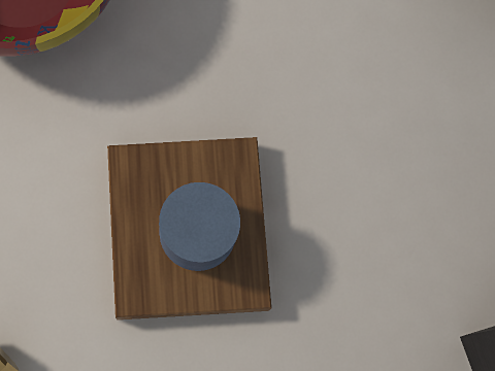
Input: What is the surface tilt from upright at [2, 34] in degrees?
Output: 49
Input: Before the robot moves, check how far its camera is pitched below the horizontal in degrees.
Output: 76
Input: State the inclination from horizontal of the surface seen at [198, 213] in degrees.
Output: 0
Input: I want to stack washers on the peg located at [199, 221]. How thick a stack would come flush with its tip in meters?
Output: 0.021
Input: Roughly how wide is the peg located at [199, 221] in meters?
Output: 0.026
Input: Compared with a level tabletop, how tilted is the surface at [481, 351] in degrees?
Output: 90
